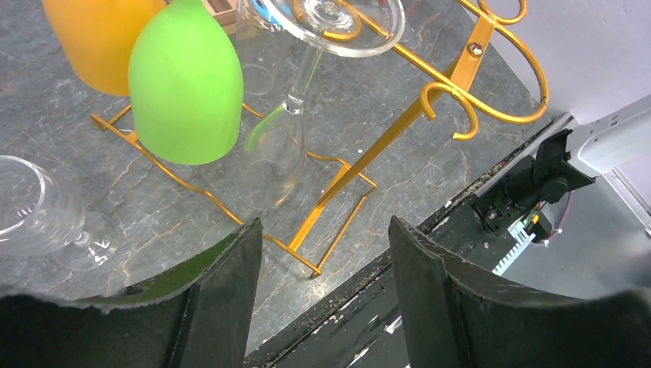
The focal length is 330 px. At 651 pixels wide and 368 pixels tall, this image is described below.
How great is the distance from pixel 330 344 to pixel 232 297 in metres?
0.370

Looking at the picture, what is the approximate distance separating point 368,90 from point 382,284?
1.084 ft

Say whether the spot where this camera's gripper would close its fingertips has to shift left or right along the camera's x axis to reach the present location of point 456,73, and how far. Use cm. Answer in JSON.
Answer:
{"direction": "right", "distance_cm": 6.8}

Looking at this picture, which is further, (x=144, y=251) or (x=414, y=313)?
(x=144, y=251)

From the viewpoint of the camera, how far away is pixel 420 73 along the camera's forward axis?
647 mm

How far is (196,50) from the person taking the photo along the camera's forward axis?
199mm

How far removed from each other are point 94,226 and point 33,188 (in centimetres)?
16.3

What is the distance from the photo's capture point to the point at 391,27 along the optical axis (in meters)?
0.151

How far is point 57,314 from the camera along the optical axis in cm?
4.0

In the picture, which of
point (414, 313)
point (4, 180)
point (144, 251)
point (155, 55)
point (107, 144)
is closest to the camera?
point (414, 313)

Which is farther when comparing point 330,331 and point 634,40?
point 634,40

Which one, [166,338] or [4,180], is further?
[4,180]

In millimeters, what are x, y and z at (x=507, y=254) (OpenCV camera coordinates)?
(301, 117, 562)

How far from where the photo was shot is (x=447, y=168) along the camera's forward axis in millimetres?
589

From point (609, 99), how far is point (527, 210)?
32.6 cm

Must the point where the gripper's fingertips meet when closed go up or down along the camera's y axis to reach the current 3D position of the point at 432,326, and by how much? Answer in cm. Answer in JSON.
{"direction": "down", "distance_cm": 2.0}

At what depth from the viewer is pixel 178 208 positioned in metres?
0.426

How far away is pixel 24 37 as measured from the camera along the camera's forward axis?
43.7 cm

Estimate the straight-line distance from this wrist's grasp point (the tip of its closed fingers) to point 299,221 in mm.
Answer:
326

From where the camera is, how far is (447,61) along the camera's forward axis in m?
0.685

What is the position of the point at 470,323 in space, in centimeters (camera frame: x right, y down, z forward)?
(2.8, 2.7, 6.5)

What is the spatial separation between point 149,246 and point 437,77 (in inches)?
15.10

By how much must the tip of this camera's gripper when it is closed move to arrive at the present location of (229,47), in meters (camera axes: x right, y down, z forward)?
(-0.064, -0.108, 0.066)

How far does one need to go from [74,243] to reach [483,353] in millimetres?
453

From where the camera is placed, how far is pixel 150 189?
0.423 metres

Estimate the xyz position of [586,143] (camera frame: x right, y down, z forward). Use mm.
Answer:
(352, -58, 452)

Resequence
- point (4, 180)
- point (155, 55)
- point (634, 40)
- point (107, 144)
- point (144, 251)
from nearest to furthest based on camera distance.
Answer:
point (155, 55)
point (4, 180)
point (144, 251)
point (107, 144)
point (634, 40)
